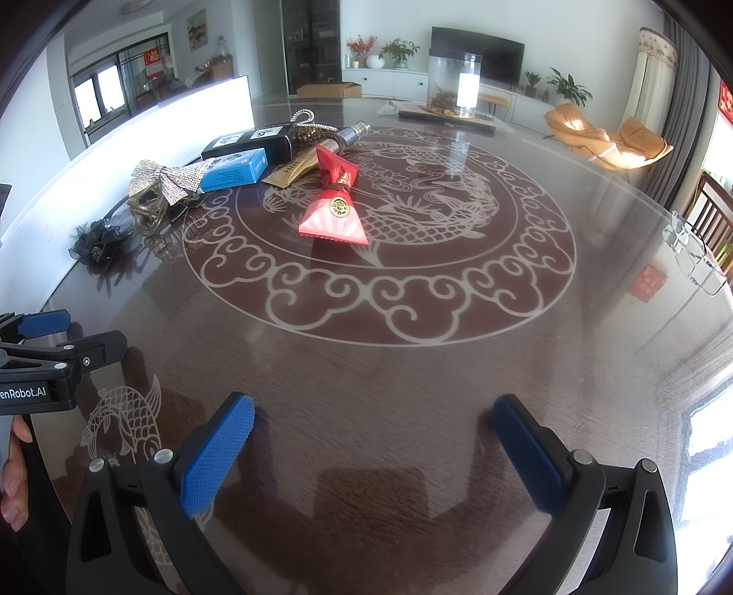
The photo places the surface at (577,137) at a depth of 44 inches.
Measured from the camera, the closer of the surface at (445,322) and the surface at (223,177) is the surface at (445,322).
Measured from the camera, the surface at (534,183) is 10 inches away.
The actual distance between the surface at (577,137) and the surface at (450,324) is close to 76 inches.
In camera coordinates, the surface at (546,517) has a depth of 3 inches.
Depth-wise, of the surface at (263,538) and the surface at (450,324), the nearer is the surface at (263,538).
